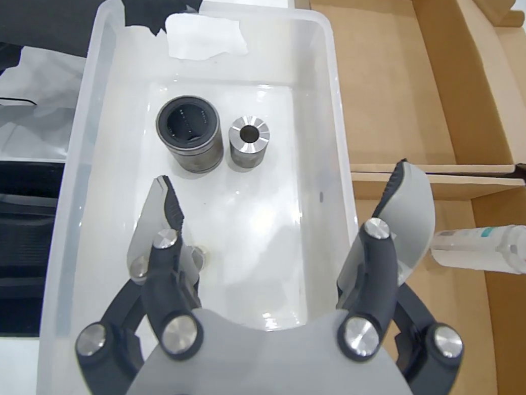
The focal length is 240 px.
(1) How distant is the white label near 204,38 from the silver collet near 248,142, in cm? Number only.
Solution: 10.9
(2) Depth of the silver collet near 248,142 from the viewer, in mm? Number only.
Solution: 244
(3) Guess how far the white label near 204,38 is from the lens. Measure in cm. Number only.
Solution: 23.2
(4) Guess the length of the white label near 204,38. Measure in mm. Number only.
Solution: 73
